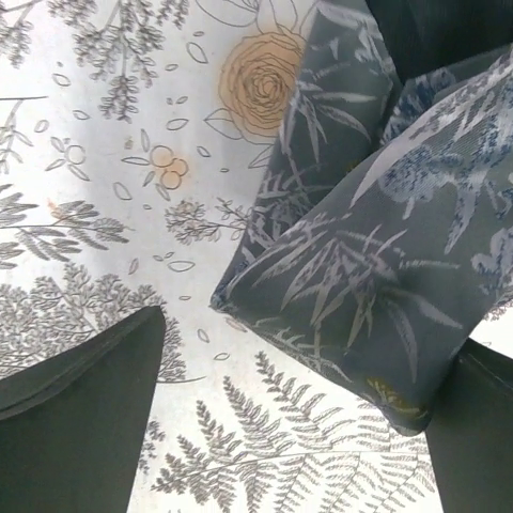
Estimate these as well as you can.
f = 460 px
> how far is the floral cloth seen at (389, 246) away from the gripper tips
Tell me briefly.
The distance from the fingertips to the floral cloth seen at (389, 246) is 52mm.
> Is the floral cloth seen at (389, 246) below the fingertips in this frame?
No.
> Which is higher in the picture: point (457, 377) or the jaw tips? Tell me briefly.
In the picture, the jaw tips appear higher than point (457, 377).
